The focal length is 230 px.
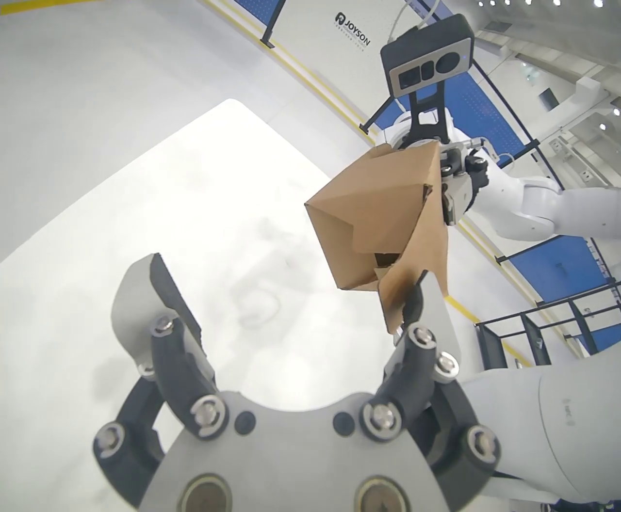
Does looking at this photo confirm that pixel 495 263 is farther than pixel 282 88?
Yes

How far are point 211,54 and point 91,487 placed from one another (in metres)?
2.431

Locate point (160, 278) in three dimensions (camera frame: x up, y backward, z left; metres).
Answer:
(-0.007, -0.088, 0.052)

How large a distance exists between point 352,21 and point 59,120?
2.582 m

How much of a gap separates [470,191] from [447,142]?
0.115 meters

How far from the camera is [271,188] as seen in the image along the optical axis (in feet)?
1.623

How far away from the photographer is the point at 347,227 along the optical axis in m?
0.156

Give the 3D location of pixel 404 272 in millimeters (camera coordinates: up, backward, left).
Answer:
(-6, -116, -54)

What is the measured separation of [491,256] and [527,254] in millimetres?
397

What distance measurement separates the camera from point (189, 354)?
2.78 inches

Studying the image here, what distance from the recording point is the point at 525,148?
232.4 cm

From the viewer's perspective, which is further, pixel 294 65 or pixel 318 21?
pixel 294 65

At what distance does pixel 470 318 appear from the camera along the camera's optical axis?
6.963 feet

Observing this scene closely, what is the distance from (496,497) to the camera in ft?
1.213

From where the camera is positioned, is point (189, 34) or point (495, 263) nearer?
point (189, 34)

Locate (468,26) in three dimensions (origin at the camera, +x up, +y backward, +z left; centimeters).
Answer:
(17.3, -15.3, -12.7)

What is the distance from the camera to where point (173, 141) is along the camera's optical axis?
39.9 centimetres

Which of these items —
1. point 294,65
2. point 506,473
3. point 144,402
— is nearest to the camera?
point 144,402

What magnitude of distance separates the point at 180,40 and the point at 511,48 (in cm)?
438.1

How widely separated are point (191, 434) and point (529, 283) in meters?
4.468

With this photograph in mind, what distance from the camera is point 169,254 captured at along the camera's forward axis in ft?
1.029

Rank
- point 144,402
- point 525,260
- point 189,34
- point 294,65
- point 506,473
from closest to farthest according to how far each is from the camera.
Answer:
point 144,402
point 506,473
point 189,34
point 294,65
point 525,260

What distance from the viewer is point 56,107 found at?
35.30 inches
